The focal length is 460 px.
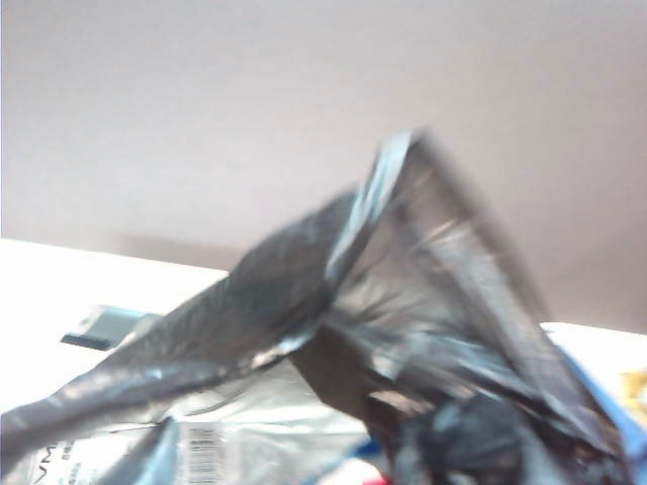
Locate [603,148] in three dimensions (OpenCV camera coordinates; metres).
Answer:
(0.229, -0.078, 0.386)

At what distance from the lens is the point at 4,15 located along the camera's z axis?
44.8 centimetres

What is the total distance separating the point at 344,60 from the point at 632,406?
0.410 m

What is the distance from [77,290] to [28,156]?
18.2 cm

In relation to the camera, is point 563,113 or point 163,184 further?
point 163,184

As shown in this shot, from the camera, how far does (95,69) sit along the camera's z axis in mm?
459

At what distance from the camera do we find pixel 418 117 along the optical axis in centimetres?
40.9

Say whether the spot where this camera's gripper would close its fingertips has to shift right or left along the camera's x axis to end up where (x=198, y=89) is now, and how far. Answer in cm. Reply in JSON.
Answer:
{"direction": "left", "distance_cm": 11.7}

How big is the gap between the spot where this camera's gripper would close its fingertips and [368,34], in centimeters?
35.1

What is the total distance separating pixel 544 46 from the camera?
35.2 cm

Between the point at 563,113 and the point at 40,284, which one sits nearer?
the point at 563,113

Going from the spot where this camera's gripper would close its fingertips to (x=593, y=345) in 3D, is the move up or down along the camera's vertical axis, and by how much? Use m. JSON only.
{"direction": "down", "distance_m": 0.073}

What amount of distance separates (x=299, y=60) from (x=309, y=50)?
0.013 m

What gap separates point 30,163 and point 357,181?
1.328 feet

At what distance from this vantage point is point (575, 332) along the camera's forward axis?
19.73 inches

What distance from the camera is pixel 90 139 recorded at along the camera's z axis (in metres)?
0.517

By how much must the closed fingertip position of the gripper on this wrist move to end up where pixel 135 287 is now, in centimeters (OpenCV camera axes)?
(-24.8, 2.4, 51.7)

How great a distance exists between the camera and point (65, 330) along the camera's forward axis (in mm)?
558

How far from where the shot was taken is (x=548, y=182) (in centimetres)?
41.7

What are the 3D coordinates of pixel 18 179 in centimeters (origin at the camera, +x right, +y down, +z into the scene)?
(-39.4, -7.8, 58.5)

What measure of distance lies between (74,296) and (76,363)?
0.396 ft

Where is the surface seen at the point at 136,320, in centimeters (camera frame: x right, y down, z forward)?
(-23.8, 9.9, 57.0)

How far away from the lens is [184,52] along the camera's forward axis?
0.426m

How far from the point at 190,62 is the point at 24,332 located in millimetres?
388

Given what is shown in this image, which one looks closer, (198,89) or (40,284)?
(198,89)
